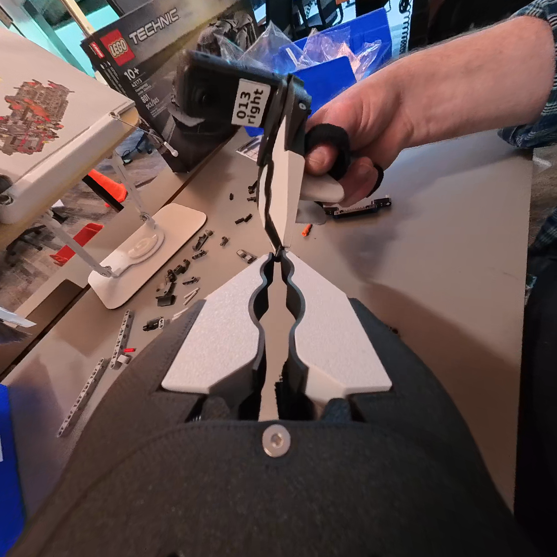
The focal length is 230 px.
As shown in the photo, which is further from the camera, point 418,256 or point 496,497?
point 418,256

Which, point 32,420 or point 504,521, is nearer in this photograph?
point 504,521

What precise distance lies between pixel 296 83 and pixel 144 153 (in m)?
4.601

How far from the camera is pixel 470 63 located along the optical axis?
190 mm

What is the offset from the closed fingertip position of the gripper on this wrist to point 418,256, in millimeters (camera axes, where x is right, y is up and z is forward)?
(145, 8, 90)

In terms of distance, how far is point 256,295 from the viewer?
98 mm

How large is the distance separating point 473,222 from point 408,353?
0.248 metres

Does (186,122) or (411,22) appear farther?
(411,22)

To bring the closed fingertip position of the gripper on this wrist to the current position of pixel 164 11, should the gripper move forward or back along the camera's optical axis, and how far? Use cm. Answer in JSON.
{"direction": "forward", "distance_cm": 29.7}

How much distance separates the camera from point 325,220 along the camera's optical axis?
0.685ft

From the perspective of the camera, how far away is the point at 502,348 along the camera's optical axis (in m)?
0.176

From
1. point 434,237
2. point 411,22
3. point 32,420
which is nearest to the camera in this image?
point 434,237

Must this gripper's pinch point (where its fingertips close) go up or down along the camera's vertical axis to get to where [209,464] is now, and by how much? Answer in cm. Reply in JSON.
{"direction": "down", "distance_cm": 5.2}

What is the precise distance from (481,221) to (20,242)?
4851 millimetres

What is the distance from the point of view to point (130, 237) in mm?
486

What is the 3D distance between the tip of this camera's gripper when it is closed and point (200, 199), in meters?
0.399

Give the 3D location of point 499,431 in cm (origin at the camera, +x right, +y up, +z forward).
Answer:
(14.4, -9.9, 15.2)

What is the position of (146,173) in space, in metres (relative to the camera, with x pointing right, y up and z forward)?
(-1.803, 1.434, 3.195)

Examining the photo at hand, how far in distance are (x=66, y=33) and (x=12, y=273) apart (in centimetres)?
449.8

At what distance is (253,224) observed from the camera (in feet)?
1.221

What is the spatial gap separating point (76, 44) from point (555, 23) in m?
6.692

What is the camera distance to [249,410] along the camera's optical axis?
0.683 ft

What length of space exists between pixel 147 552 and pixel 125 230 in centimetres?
60.5

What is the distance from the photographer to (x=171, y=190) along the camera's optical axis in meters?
0.566

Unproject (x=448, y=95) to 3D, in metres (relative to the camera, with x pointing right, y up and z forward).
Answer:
(0.143, 0.154, 0.198)

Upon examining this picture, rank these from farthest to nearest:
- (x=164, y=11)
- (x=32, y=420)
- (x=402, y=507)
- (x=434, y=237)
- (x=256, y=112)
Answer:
(x=164, y=11), (x=32, y=420), (x=434, y=237), (x=256, y=112), (x=402, y=507)

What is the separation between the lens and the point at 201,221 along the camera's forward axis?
42.6 centimetres
